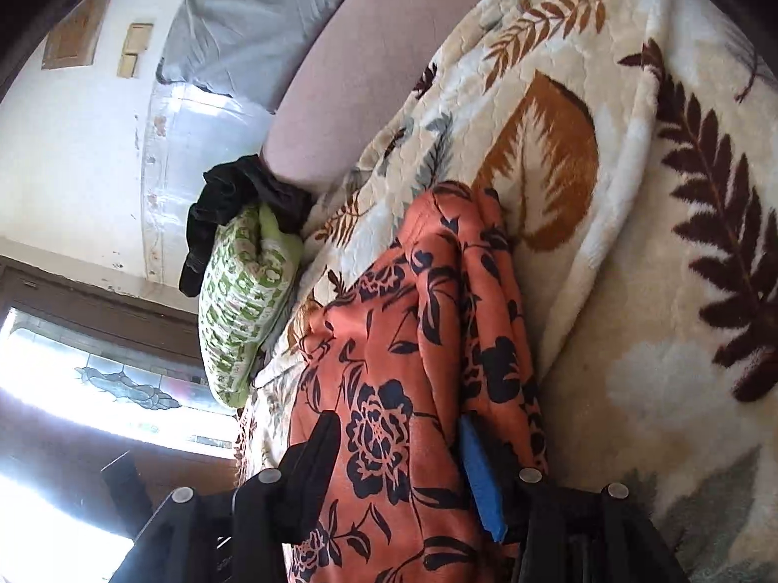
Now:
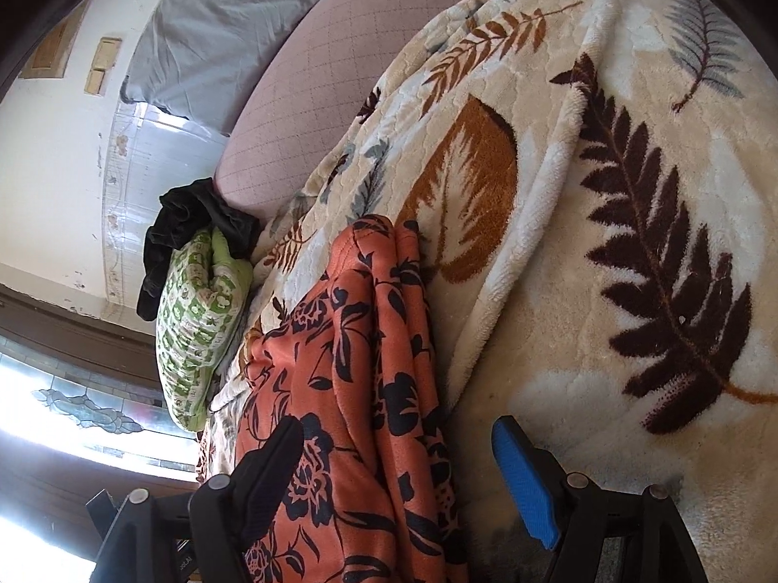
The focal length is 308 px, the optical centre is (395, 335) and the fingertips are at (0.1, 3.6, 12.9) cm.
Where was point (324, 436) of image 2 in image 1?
[409, 404]
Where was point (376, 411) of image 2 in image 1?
[469, 378]
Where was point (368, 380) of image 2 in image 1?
[457, 345]
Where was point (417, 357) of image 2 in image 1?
[513, 322]
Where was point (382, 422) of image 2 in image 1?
[477, 389]
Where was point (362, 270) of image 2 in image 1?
[446, 234]
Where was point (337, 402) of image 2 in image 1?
[423, 368]
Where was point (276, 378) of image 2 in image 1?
[341, 349]
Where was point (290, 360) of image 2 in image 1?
[359, 328]
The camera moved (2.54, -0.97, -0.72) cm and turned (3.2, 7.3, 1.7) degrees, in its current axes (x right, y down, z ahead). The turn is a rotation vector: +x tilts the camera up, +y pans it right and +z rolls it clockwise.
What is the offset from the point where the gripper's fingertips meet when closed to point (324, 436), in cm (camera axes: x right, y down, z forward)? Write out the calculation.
In image 1: (409, 404)
Lens distortion: too large to triangulate
Depth by eye ≈ 13.6 cm
Right of the camera ≈ -3.3 cm
Down from the camera ≈ 4.7 cm
Offset = (right, down, depth) - fingertips = (-3.3, 4.7, 13.6) - (0.1, 3.6, 12.9) = (-3.4, 1.1, 0.7) cm
Between the fingers? maybe
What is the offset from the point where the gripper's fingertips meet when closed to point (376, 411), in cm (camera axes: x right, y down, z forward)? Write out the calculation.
In image 1: (469, 378)
Lens distortion: small
With the camera's turn undone = (469, 378) rotated by (-3.2, -7.3, -1.7) degrees = (430, 393)
Shift in x = 430 - 376 = 54 px
Pixels from centre = 430 - 395 = 35 px
Depth = (focal length × move right - pixels from centre × move ahead) / shift = (308 × 2.54 - 35 × (-0.72)) / 54 = (782.32 - (-25.2)) / 54 = 807.52 / 54 = 15.0 cm
Right of the camera = (x - centre x) × depth / focal length = (376 - 395) × 15.0 / 308 = -0.9 cm
Down from the camera = (y - centre y) × depth / focal length = (411 - 335) × 15.0 / 308 = 3.7 cm
Offset = (right, down, depth) - fingertips = (-0.9, 3.7, 15.0) - (0.1, 3.6, 12.9) = (-1.0, 0.1, 2.1) cm
Between the fingers? no
